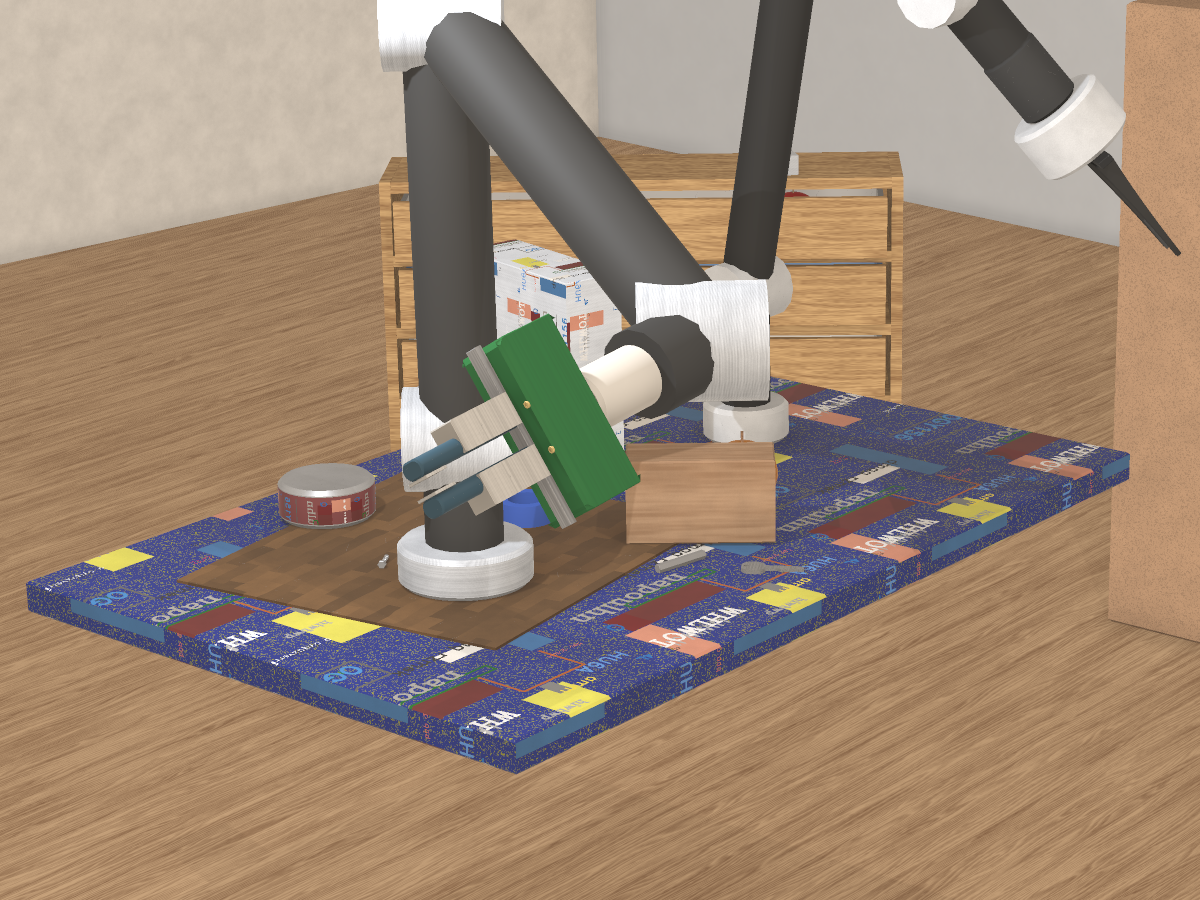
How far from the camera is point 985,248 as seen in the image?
6296mm

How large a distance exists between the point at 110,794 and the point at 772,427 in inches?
50.45

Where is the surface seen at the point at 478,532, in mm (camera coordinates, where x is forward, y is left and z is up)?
(2525, 99, -67)

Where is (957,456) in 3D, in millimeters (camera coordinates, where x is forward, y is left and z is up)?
(2856, -328, -6)

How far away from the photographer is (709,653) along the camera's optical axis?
95.01 inches

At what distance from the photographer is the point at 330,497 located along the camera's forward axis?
2683mm

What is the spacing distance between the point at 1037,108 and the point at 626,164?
6.896ft

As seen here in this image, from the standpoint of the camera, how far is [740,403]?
2897 millimetres

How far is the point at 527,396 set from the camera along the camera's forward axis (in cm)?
206.3

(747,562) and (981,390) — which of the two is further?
(981,390)

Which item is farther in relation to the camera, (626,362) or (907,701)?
(907,701)

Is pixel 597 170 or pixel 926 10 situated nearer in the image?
pixel 597 170

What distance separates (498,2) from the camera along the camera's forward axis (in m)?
2.336

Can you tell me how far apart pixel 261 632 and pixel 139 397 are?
3.020 metres

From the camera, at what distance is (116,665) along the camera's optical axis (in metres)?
4.230

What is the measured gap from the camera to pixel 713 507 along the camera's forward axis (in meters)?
2.627

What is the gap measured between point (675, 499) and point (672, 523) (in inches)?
0.85
